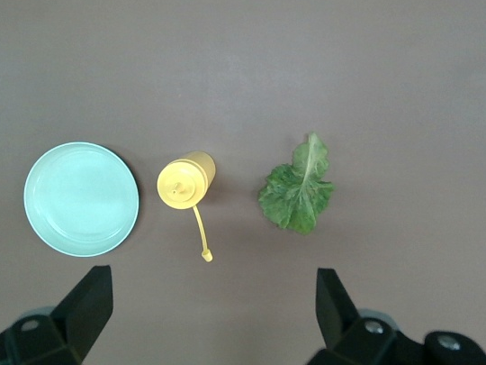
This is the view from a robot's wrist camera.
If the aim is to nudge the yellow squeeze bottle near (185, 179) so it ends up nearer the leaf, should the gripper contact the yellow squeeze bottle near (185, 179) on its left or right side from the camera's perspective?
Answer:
left
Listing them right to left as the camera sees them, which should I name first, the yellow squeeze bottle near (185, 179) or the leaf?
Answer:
the leaf
